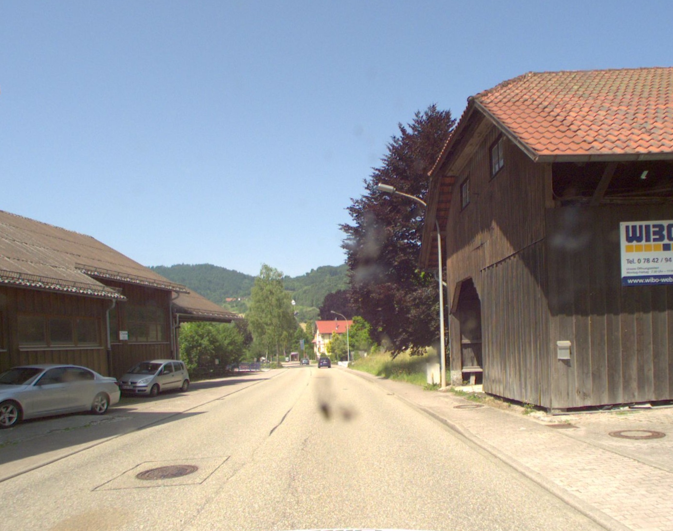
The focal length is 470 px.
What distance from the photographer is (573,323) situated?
30.4ft

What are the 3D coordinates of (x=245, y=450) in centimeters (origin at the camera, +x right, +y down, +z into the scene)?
(-145, 292, 709)

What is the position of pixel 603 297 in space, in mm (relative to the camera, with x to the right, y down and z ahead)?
(5362, 672, 9371)

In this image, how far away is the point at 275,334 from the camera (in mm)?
75642

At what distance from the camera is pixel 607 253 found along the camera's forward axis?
948cm

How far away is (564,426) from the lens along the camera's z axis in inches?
322

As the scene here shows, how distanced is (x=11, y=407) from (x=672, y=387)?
1435cm

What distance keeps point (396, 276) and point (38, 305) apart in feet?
66.0

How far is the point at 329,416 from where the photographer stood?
36.4ft

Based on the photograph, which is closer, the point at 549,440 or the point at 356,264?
the point at 549,440

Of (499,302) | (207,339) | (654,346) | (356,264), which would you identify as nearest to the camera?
(654,346)

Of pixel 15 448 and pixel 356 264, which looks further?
pixel 356 264

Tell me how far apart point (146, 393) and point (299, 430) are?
12691 mm

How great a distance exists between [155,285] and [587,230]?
65.9ft

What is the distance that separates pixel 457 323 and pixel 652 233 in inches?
326

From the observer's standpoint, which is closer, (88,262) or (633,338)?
(633,338)

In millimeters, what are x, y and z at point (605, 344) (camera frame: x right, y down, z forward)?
(5374, 1581, 9166)

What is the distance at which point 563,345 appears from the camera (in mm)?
9133

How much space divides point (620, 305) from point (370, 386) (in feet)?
47.7

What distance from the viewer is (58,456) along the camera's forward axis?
7.56 meters

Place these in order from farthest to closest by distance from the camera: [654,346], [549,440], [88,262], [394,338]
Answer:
[394,338] > [88,262] > [654,346] > [549,440]

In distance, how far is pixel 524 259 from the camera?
415 inches

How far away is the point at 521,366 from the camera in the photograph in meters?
10.5
